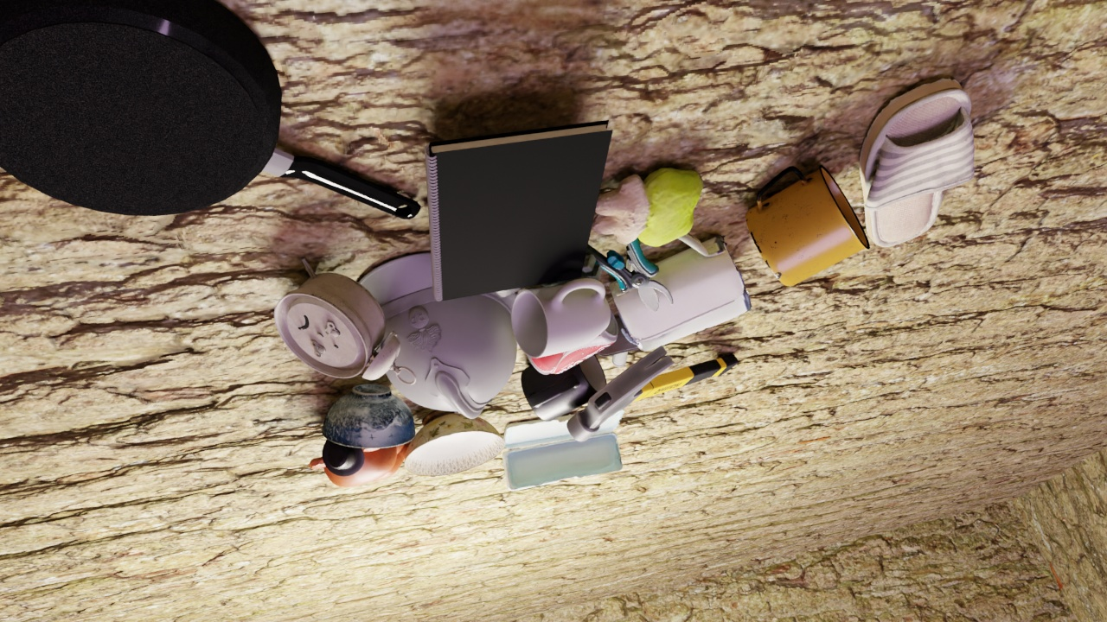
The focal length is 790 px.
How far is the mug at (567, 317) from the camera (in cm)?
82.4
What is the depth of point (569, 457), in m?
1.237
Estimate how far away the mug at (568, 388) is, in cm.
103.2
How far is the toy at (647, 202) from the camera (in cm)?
79.0
